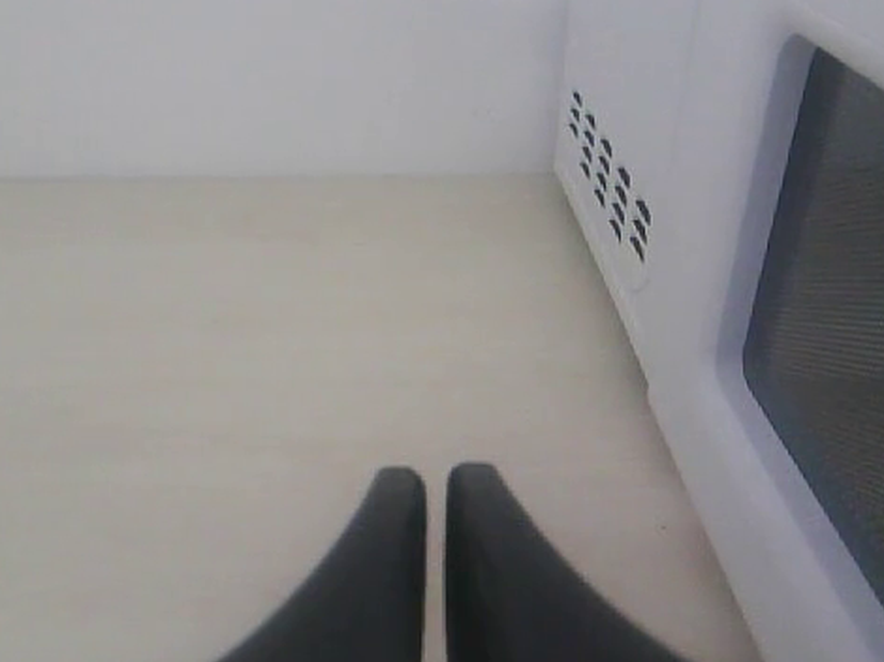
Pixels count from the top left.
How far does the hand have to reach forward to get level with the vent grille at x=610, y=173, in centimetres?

38.8 centimetres ahead.

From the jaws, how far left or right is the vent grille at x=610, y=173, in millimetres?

Roughly 90 millimetres to the right.

